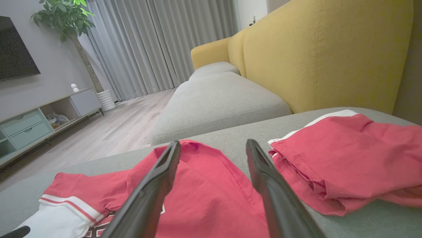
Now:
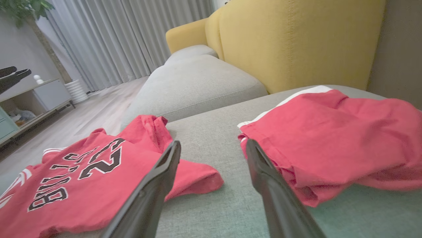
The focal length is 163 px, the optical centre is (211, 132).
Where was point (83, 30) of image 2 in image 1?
[117, 46]
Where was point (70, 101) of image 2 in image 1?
[100, 108]
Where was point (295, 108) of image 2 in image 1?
[323, 129]
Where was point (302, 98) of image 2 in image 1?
[329, 120]
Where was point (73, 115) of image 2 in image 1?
[102, 122]
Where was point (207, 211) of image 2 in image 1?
hidden
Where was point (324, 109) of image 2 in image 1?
[350, 132]
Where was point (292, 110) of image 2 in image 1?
[320, 131]
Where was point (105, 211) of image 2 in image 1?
hidden
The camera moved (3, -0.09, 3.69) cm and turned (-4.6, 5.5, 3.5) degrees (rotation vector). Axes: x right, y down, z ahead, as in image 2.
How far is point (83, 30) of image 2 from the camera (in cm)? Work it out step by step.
Match in image 1: (117, 46)
Lens distortion: too large to triangulate
Depth by eye ≈ 285.9 cm
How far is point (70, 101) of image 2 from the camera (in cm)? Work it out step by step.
Match in image 1: (100, 108)
Lens distortion: small
Corrected for the turn = (100, 108) rotated by (4.6, -5.5, -3.5) degrees = (72, 100)
Disparity in x = 72 − 70 = 2 px, too small to triangulate
Depth by eye ≈ 248.0 cm
